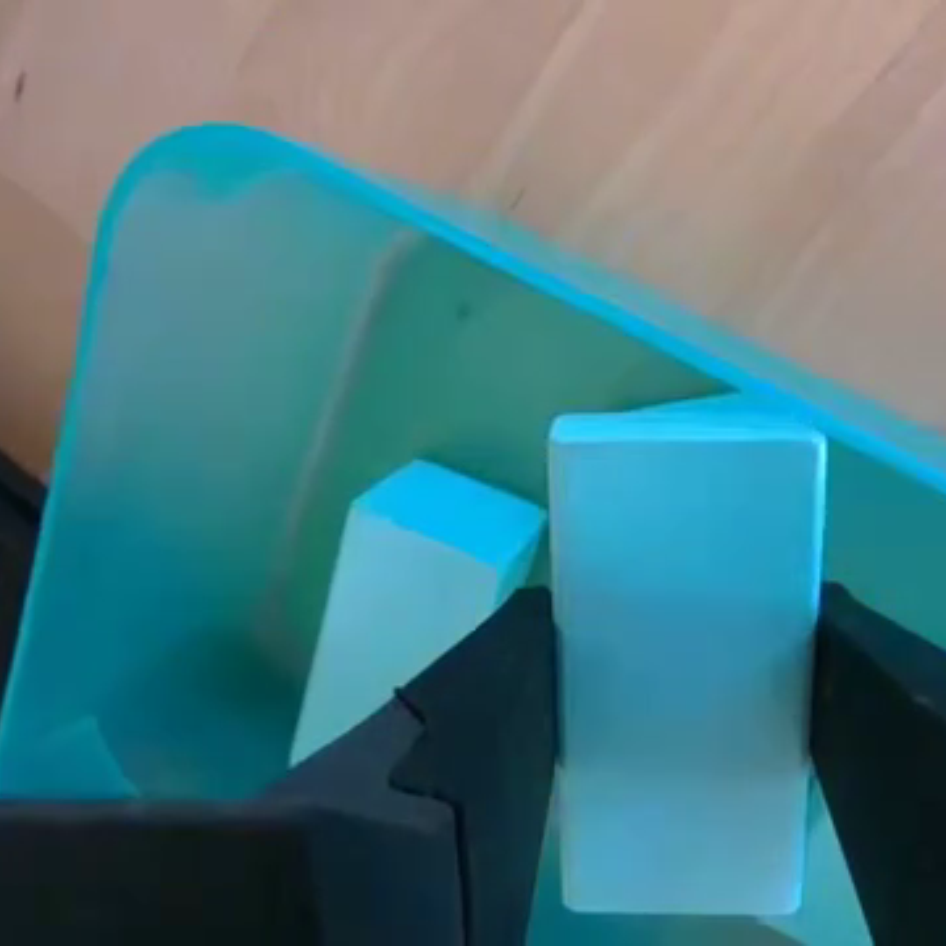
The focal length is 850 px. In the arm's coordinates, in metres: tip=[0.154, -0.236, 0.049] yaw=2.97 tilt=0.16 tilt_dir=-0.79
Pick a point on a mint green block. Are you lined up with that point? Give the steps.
Mint green block: at (689, 526)
Spot straight below the gripper: (666, 629)
Gap right in the image ≈ 0.003 m
Gap up in the image ≈ 0.019 m
Image right, in the arm's axes = (cos(yaw), sin(yaw)) = (cos(2.97), sin(2.97)) = (-0.985, 0.171)
Image up, in the arm's axes = (-sin(yaw), cos(yaw)) = (-0.171, -0.985)
Move = gap right · image right + gap up · image up = 0.003 · (-0.985, 0.171) + 0.019 · (-0.171, -0.985) = (-0.006, -0.018) m
New position = tip + move = (0.154, -0.236) + (-0.006, -0.018) = (0.148, -0.254) m
Distance to move = √((-0.006)² + (-0.018)²) = 0.019 m
Lined up (within 0.02 m)? 0.019 < 0.02, so yes
